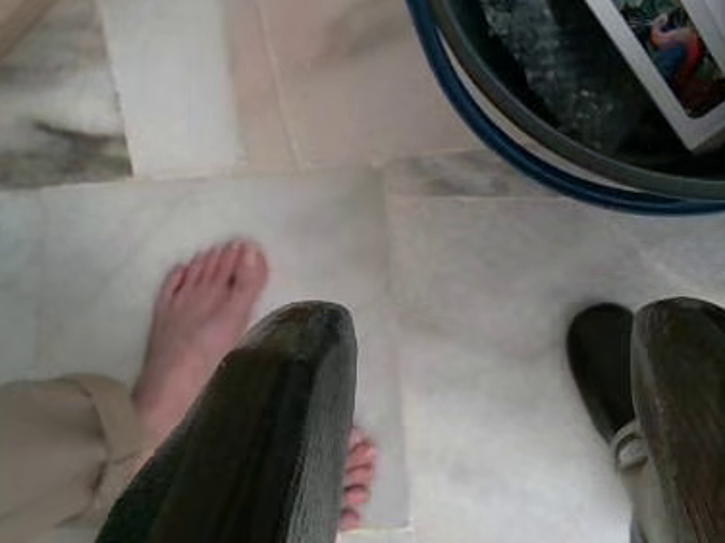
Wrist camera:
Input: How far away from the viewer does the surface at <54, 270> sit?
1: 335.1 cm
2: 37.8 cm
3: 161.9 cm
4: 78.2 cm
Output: 4
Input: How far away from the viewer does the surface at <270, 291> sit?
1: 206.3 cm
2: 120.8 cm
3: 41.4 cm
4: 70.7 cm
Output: 4
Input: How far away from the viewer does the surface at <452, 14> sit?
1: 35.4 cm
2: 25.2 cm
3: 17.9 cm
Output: 1
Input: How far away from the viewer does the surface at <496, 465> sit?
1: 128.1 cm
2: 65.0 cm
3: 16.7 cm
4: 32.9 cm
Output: 2
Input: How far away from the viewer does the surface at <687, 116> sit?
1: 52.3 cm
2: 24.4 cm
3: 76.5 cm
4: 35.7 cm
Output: 1
